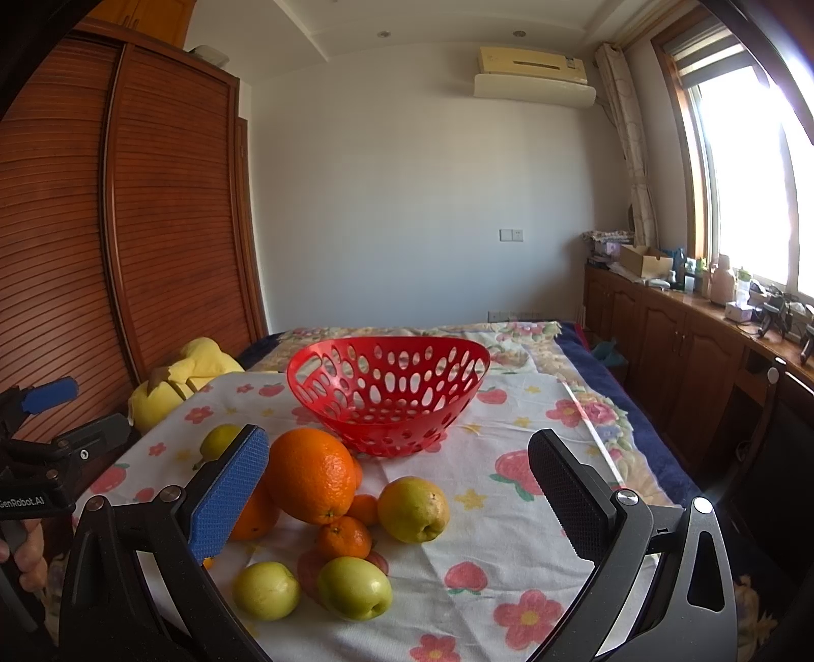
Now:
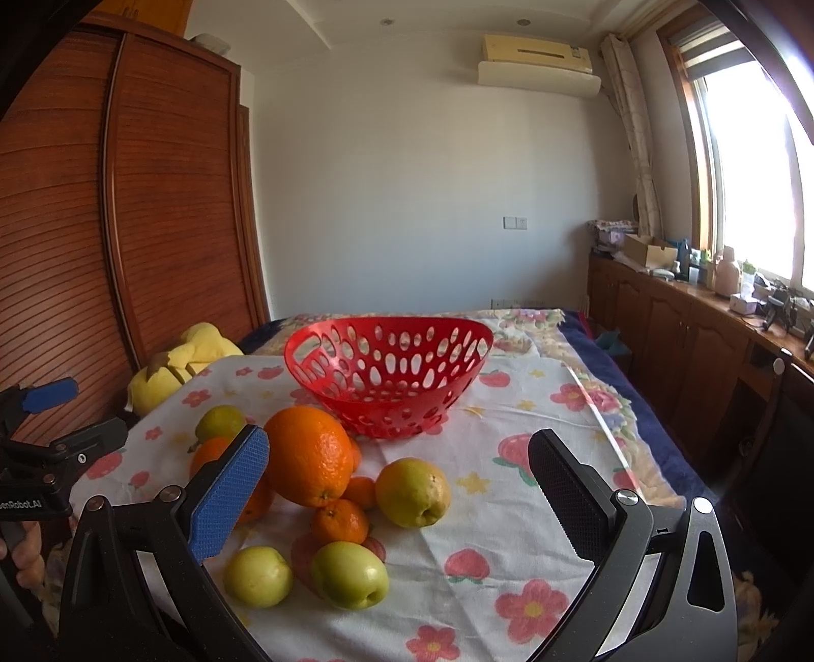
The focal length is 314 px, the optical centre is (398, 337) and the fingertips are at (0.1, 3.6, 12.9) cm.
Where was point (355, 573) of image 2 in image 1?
[359, 586]
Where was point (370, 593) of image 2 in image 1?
[374, 605]
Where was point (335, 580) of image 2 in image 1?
[341, 593]
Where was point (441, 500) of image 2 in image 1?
[441, 516]
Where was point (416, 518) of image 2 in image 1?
[417, 533]
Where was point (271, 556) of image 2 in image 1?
[279, 571]
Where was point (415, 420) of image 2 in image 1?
[415, 439]
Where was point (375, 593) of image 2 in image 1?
[379, 604]
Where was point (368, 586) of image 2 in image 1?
[373, 598]
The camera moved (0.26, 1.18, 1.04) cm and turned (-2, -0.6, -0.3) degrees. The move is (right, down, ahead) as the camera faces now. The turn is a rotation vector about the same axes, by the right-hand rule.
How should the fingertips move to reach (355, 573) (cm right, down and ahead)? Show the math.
Same point in image 1: (359, 586)
Lens distortion: too large to triangulate
Estimated depth ≈ 15.7 cm
Right of the camera ≈ -2.8 cm
Down from the camera ≈ 15.0 cm
From the fingertips = (right, down, depth) − fingertips = (-2.8, 15.0, 15.7) − (0.1, 3.6, 12.9) = (-2.9, 11.4, 2.8) cm
Is that point where the fingertips would close? no
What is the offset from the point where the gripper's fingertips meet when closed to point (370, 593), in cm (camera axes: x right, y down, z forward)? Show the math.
Same point in image 1: (374, 605)
Lens distortion: too large to triangulate
Estimated depth ≈ 15.1 cm
Right of the camera ≈ -1.8 cm
Down from the camera ≈ 16.4 cm
From the fingertips = (right, down, depth) − fingertips = (-1.8, 16.4, 15.1) − (0.1, 3.6, 12.9) = (-1.9, 12.8, 2.2) cm
Is that point where the fingertips would close? no
